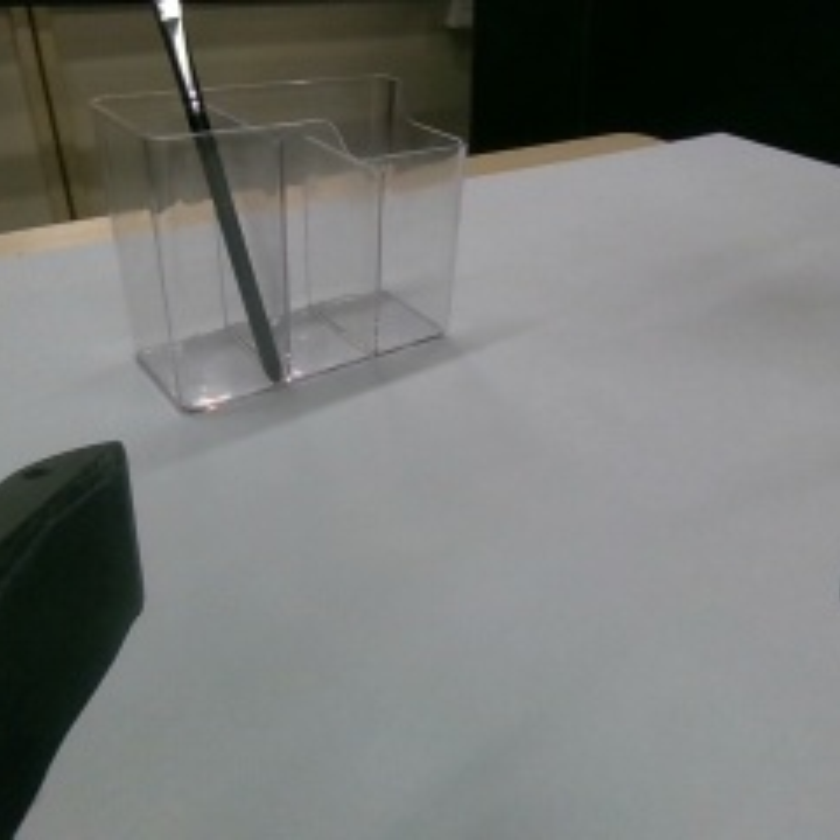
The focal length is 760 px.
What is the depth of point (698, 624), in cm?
21.2
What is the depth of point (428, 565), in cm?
22.6
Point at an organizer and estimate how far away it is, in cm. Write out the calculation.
Position in the image: (341, 173)
Edges: (120, 256), (455, 229)
Span in the image = sqrt((455 - 120)^2 + (256 - 229)^2) = 336 px
Real span: about 13.0 cm
Depth = focal length * real span / span in the image = 760 * 13.0 / 336 = 29.4 cm
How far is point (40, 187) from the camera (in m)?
1.38
